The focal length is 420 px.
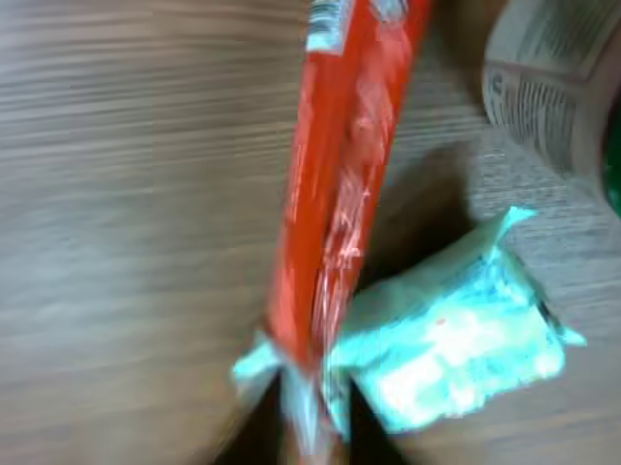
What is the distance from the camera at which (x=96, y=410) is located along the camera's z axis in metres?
0.200

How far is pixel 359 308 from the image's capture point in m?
0.163

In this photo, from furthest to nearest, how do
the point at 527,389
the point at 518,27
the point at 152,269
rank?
the point at 527,389, the point at 152,269, the point at 518,27

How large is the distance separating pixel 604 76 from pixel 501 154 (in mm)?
70

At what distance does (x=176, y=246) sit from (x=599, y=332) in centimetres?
21.5

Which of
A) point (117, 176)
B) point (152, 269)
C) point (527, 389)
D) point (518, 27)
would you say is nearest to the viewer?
point (518, 27)

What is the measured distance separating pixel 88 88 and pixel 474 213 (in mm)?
142

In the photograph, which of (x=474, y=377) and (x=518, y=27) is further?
(x=474, y=377)

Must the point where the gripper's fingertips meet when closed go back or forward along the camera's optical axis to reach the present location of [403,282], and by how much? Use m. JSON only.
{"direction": "forward", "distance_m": 0.063}

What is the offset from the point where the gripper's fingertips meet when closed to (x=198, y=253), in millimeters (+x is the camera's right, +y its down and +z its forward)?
(-43, -26, 65)

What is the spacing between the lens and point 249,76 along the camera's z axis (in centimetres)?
12.8

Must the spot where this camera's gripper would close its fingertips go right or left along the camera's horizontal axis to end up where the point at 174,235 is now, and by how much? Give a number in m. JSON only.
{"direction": "left", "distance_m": 0.051}

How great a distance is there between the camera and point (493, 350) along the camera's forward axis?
15.8 centimetres

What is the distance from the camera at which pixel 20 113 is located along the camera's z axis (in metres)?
0.126

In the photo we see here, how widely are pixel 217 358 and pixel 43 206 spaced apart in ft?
0.313

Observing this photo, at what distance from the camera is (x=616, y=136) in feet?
0.266

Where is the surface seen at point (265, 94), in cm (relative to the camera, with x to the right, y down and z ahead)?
(-1.4, -4.3, 13.2)

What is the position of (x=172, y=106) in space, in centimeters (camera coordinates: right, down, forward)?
(-4.3, -3.9, 13.0)

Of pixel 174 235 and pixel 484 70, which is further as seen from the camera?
pixel 174 235

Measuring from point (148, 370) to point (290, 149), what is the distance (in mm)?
122

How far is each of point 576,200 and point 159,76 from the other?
6.42 inches

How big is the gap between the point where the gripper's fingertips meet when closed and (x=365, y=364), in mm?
67

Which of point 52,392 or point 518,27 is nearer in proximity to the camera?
point 518,27

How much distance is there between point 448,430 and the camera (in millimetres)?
246

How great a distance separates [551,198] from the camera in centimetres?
16.6

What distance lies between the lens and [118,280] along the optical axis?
0.162 metres

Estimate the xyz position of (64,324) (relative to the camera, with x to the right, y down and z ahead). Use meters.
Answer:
(-0.100, 0.038, 0.170)
